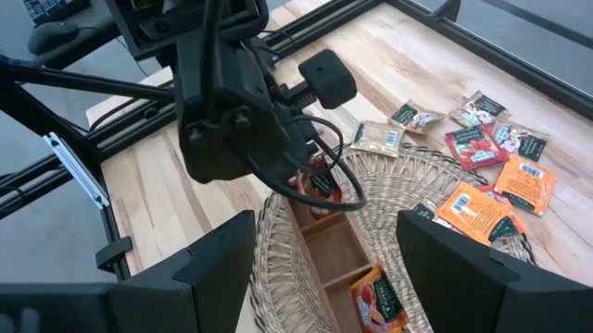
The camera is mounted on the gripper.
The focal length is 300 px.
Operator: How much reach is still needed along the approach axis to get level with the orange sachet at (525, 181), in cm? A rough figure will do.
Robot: 29
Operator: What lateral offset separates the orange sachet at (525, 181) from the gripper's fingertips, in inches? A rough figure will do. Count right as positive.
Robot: 12
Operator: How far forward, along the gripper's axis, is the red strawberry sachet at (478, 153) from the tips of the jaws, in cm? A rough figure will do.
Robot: 34
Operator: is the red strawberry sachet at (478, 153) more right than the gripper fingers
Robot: yes
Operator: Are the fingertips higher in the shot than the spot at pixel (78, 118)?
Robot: no
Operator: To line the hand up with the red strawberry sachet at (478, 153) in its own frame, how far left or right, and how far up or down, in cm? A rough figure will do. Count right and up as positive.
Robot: 27, -8
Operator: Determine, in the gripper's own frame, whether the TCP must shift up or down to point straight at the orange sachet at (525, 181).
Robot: down
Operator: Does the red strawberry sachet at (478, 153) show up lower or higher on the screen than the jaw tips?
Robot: higher
